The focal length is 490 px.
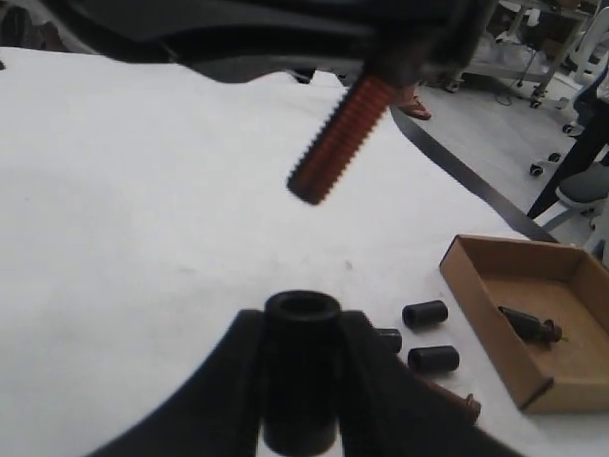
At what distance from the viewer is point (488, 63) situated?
11.518 ft

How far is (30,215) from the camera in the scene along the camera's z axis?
378 millimetres

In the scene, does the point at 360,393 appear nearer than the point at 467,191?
Yes

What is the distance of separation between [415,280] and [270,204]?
0.154 meters

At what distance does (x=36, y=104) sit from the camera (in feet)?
1.630

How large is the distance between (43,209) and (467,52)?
1.220 feet

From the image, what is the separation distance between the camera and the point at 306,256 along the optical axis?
43.1 centimetres

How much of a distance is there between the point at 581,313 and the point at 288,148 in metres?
0.350

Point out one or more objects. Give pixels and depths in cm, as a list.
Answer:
- sleeve [300,373]: 10.6 cm

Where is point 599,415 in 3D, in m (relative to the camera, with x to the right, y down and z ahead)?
(0.226, 0.143, 0.384)

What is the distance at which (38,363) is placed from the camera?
0.289 meters

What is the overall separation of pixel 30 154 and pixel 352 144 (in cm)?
41.7

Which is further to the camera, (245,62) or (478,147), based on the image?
(478,147)

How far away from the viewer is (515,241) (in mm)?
470

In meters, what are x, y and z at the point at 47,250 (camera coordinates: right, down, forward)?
(-0.185, 0.016, 0.355)

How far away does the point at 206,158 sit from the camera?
0.509 meters

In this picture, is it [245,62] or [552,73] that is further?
[552,73]

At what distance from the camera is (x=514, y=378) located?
1.220 feet
